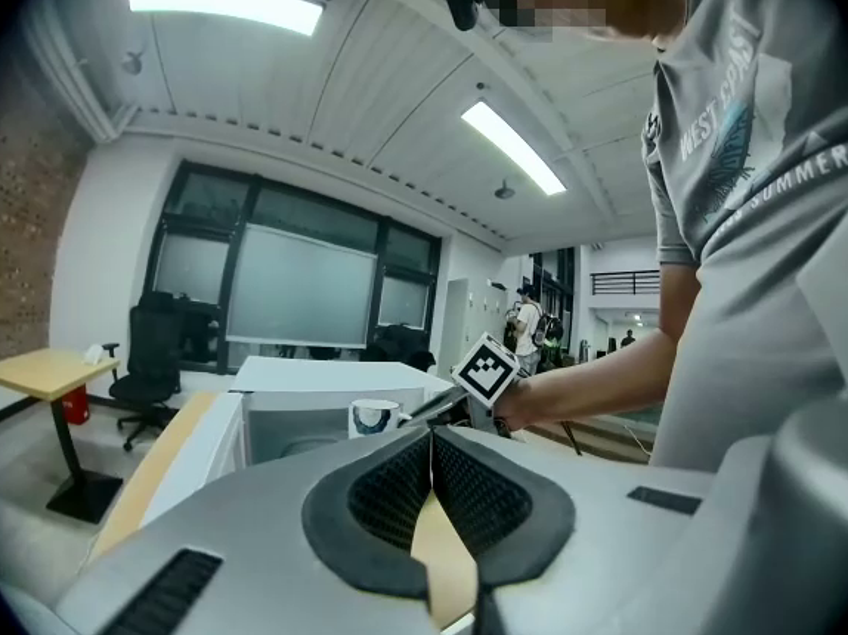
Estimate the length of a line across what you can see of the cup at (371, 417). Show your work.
Actual size ≈ 7.1 cm
Endpoints: (349, 419), (401, 415)
Size in the image = √((401 − 349)² + (419 − 415)²) = 52 px
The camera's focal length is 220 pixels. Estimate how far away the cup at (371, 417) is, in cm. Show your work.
Distance = focal length × actual size / size in the image = 220 × 7.1 / 52 = 30.0 cm
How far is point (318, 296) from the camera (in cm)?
259.8
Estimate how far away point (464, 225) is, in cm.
338.5
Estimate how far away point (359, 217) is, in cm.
288.5
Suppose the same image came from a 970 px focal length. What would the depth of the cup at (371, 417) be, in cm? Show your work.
Distance = focal length × actual size / size in the image = 970 × 7.1 / 52 = 132.4 cm
